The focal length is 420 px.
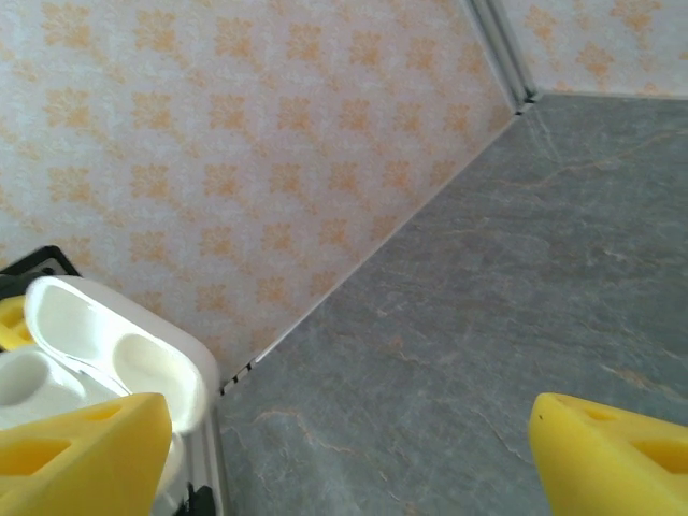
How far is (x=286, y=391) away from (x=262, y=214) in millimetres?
266

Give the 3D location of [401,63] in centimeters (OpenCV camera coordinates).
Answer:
(8.2, -29.3, 64.4)

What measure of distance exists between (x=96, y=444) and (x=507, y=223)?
51.3cm

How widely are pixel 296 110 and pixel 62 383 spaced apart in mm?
554

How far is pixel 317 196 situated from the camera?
672mm

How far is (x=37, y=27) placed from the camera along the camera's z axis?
47.2 cm

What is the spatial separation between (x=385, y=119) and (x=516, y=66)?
23.9cm

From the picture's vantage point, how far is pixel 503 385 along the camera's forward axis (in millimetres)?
382

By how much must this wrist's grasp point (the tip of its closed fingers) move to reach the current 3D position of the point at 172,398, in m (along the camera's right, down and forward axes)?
(-0.043, 0.000, 0.007)

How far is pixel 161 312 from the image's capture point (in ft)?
2.117

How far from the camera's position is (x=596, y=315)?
1.220 ft

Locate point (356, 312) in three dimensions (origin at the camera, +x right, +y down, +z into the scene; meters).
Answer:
(0.011, 0.080, 0.581)

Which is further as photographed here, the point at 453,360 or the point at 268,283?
the point at 268,283

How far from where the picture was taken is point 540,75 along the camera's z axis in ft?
2.216

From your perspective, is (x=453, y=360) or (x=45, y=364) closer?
(x=45, y=364)

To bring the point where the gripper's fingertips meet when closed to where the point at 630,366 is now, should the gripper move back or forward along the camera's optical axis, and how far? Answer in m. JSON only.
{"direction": "forward", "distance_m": 0.235}

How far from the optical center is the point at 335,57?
1.985ft

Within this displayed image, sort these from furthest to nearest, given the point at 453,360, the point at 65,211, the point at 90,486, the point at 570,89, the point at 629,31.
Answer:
the point at 570,89 → the point at 65,211 → the point at 629,31 → the point at 453,360 → the point at 90,486

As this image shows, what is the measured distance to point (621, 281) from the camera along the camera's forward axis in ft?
1.245

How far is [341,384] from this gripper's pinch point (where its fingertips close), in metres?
0.431

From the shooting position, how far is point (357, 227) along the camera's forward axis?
71.9 cm

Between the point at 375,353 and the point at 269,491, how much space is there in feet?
0.635

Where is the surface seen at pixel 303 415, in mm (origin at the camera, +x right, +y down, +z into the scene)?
(-54, 196, 510)

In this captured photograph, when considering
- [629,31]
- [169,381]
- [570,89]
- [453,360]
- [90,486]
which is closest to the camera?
[90,486]

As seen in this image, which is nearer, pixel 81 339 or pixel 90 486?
pixel 90 486

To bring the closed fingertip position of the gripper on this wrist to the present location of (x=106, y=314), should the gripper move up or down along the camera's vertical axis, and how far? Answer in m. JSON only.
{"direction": "up", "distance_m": 0.020}

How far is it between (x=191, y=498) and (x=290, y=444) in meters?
0.116
